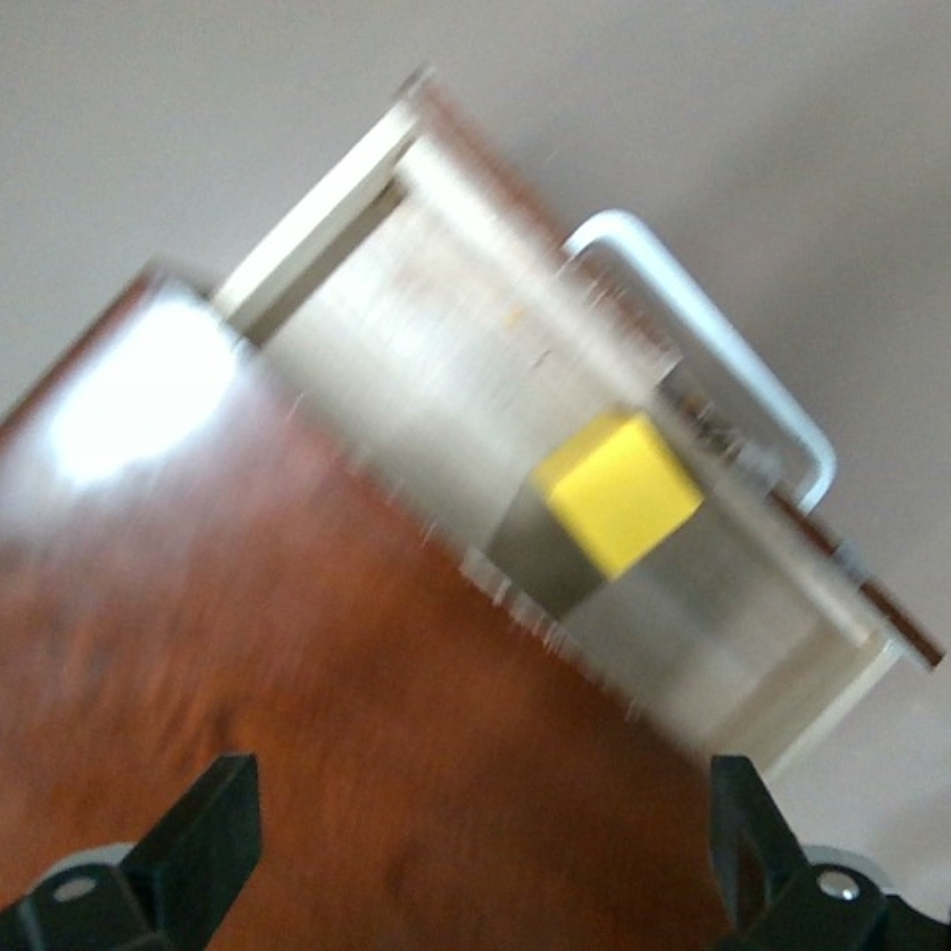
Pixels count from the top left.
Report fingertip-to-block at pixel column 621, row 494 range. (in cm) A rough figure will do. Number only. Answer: 18
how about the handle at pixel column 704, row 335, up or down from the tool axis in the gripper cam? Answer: up
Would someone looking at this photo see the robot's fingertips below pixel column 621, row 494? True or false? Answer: true
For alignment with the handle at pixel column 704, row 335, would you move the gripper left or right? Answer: right
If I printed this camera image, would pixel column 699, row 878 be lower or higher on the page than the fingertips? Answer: lower
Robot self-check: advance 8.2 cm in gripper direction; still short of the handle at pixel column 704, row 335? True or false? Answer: true
